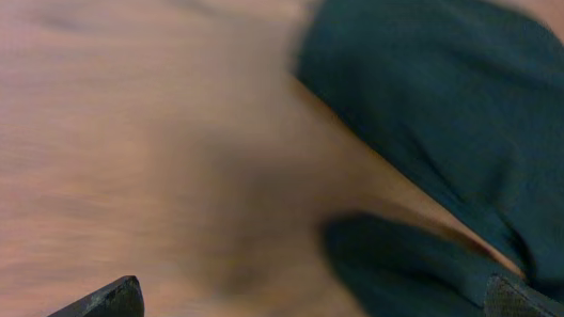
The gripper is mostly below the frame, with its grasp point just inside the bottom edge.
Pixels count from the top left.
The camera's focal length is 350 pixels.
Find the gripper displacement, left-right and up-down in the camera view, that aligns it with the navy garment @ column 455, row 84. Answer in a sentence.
Slide 10.3 cm to the right and 2.9 cm up.
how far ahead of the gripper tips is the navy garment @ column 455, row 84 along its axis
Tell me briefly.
Roughly 18.4 cm.
